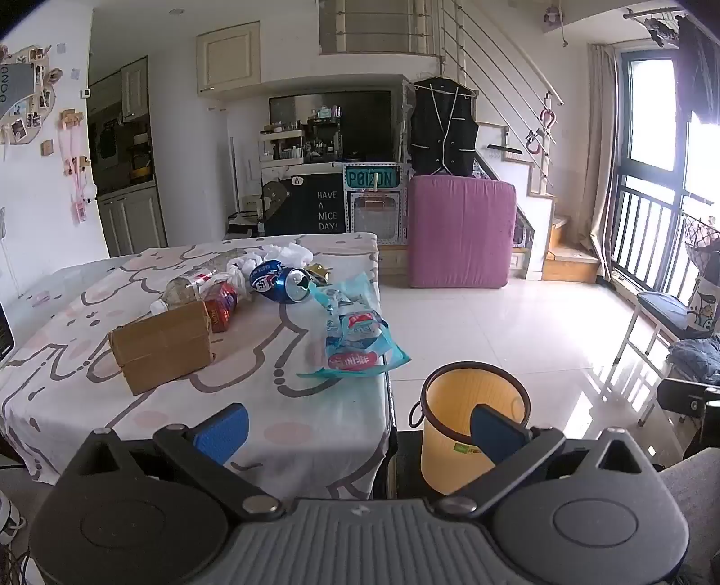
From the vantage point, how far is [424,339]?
5.775 feet

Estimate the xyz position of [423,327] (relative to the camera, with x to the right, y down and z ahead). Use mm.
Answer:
(333, 2, 1856)

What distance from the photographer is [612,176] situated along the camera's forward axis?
6.770 feet

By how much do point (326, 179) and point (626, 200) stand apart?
2.504m

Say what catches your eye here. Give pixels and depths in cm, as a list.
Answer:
- table (315, 423): 31.8 cm

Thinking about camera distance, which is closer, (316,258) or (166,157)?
(316,258)

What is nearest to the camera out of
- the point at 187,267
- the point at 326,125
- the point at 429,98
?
the point at 187,267

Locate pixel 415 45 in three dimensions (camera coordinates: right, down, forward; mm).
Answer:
(340, -1862, 1621)

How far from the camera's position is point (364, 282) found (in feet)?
1.699

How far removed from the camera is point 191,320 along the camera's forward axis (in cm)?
35.5

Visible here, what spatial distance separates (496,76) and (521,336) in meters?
1.749

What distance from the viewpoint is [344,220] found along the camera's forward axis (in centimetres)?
227.2

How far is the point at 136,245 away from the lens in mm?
2303

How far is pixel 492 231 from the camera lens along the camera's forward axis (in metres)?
2.051

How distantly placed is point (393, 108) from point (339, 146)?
0.578 metres

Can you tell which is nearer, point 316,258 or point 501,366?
point 316,258

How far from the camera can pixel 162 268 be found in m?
0.708

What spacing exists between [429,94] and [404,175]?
59.3cm
